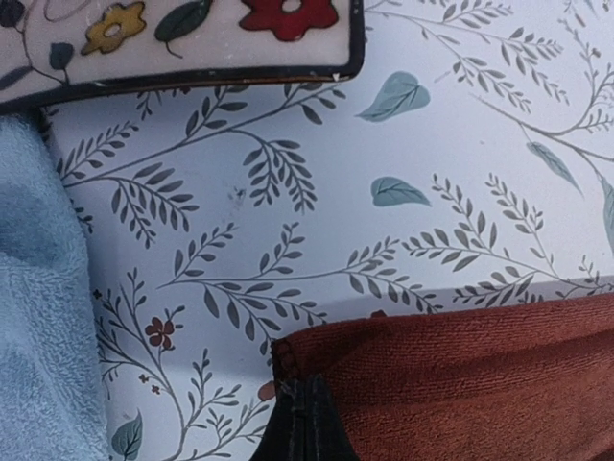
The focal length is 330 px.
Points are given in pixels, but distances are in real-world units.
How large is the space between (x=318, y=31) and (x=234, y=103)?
0.042 m

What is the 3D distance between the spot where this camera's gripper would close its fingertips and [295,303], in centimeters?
3.3

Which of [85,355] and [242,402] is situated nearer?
[85,355]

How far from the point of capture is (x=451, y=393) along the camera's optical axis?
10.7 centimetres

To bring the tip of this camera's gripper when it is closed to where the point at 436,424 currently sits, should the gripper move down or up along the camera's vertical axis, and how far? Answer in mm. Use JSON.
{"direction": "down", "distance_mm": 27}

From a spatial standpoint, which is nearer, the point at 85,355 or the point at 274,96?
the point at 85,355

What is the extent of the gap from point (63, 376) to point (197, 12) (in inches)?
5.88

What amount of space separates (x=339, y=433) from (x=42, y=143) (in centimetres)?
16.2

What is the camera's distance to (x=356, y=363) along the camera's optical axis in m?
0.110

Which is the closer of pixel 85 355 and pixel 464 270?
pixel 85 355

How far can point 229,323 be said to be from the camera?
0.116 meters

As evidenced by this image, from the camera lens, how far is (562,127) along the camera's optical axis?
0.391 ft

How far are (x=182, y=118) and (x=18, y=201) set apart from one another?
8.8 centimetres

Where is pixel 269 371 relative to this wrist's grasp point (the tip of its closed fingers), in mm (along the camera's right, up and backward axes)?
(-14, -3, -21)

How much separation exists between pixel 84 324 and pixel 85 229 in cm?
4.3

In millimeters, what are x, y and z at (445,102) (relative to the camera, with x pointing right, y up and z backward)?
(58, 51, -120)

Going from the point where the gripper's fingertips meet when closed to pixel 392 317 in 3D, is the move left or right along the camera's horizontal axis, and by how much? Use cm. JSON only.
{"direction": "right", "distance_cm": 3.2}

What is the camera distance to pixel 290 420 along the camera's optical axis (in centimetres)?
6.9

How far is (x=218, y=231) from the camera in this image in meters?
0.118

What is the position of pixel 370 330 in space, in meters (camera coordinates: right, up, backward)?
(0.024, -0.037, -0.111)

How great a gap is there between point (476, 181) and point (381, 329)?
2.73 inches

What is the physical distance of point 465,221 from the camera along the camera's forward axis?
0.384 ft

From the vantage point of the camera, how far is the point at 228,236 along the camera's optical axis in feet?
0.385

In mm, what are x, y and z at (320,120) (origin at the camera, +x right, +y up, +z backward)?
(6, 40, -120)

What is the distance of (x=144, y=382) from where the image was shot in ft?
0.374
